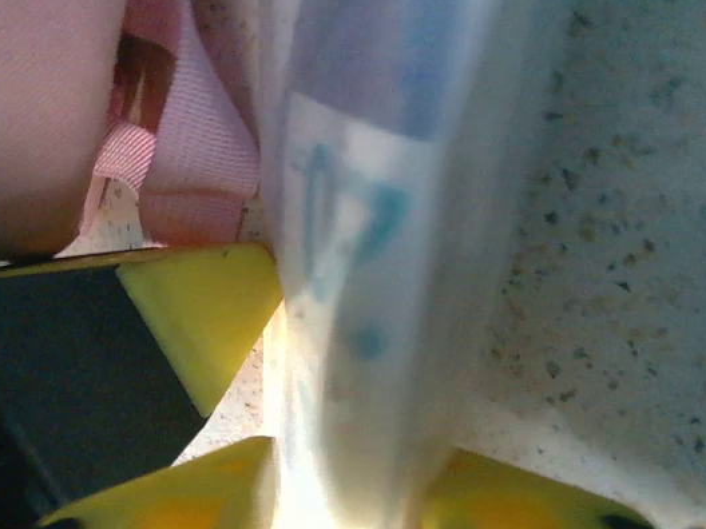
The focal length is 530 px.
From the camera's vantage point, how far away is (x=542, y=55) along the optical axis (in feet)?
0.260

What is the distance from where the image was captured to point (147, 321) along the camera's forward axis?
0.096 m

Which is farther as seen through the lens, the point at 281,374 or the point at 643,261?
the point at 281,374

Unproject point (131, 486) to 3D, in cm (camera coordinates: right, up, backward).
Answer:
(-3.1, -3.1, -7.1)

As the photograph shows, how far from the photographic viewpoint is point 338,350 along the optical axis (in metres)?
0.109

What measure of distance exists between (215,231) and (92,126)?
0.118ft

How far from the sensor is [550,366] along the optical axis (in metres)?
0.096

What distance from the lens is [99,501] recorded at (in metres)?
0.067

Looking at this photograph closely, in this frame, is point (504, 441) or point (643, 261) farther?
point (504, 441)

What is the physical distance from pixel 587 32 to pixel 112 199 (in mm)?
151

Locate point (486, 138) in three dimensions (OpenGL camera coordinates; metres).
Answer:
(0.021, 0.020, -0.083)

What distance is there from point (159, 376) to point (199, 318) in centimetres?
1.3

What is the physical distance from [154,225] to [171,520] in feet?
0.274

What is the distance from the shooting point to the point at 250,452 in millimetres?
82

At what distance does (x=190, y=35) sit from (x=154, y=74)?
0.025 meters

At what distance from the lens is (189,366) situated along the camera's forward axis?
100mm

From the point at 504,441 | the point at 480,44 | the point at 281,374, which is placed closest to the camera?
the point at 480,44

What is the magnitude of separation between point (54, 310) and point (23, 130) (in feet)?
0.118

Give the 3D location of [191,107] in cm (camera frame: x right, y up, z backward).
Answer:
(-3.5, 3.4, -11.1)

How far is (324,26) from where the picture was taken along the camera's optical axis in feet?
0.322

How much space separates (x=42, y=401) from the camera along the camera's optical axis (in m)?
0.088

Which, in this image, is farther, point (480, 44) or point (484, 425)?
point (484, 425)

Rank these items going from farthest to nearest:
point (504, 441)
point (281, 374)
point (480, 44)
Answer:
1. point (281, 374)
2. point (504, 441)
3. point (480, 44)
